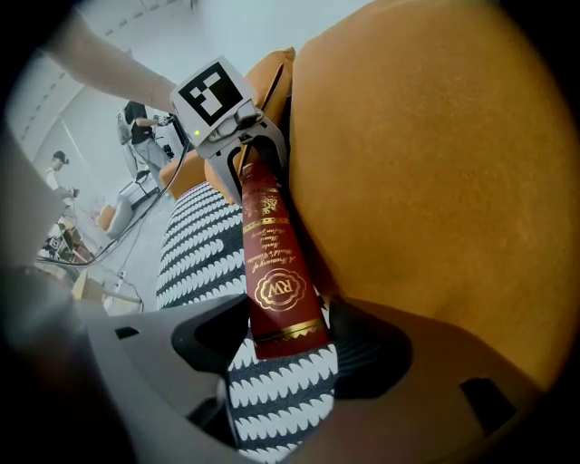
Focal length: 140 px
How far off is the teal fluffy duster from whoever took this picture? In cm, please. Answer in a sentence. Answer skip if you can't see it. skip
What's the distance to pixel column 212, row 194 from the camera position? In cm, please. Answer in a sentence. Pixel column 212, row 194 sits about 54 cm away.
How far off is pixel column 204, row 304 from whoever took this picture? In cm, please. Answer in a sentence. Its depth is about 6 cm.
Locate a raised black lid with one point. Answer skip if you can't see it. skip
